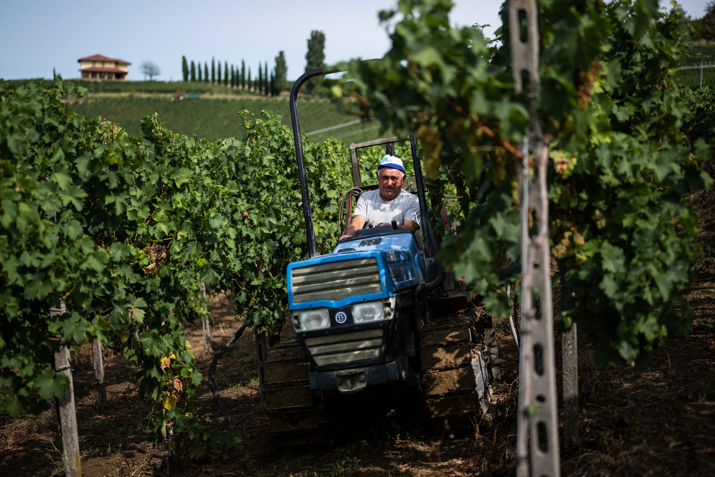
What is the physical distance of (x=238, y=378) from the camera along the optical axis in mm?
8586

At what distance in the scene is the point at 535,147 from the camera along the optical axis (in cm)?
269

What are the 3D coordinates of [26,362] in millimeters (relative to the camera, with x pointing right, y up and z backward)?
(-2021, -753, -3449)

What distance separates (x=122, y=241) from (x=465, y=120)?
3021 mm

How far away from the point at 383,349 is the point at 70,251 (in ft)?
7.11

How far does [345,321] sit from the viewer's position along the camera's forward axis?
4.02m

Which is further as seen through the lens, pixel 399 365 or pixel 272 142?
pixel 272 142

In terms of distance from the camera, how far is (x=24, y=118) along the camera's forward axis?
3.46 metres

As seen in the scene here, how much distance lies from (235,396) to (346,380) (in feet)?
12.8

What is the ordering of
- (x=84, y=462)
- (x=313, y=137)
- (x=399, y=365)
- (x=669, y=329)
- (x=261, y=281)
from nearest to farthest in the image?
(x=669, y=329) < (x=399, y=365) < (x=84, y=462) < (x=261, y=281) < (x=313, y=137)

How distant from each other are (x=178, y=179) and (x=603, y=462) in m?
3.75

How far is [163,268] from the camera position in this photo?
455 cm

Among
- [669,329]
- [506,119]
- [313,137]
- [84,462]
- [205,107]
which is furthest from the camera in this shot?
[205,107]

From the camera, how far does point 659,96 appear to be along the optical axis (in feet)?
11.0

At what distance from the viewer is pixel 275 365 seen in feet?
15.0

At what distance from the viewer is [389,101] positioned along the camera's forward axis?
8.62 feet

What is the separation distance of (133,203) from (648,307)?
3.53 meters

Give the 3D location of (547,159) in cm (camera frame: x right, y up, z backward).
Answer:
(90, 38, -269)

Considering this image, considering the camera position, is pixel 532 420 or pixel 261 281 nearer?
pixel 532 420

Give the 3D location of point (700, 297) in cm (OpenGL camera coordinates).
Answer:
(382, -65, -629)

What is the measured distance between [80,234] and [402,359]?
2.40m

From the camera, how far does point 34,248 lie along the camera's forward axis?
3396mm

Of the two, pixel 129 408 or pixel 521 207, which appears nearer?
pixel 521 207
